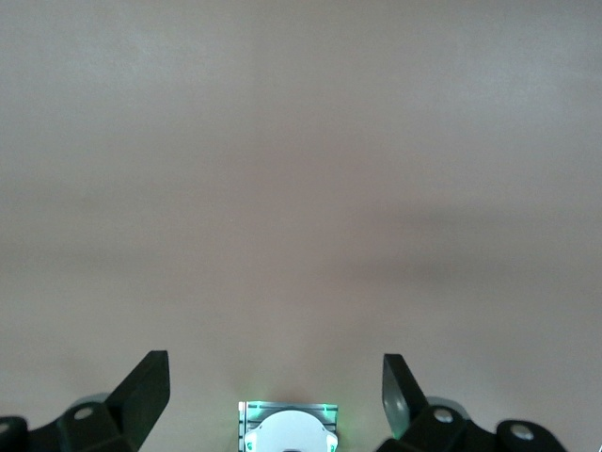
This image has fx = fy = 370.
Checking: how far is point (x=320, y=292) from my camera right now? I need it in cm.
About 65.0 centimetres.
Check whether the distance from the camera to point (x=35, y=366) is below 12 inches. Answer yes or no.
No.
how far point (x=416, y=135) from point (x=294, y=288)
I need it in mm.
About 327 millimetres.
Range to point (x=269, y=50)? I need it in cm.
About 52.8 centimetres.
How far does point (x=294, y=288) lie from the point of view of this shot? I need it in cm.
About 64.6 centimetres.
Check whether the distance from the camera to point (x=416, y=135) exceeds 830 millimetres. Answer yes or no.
No.
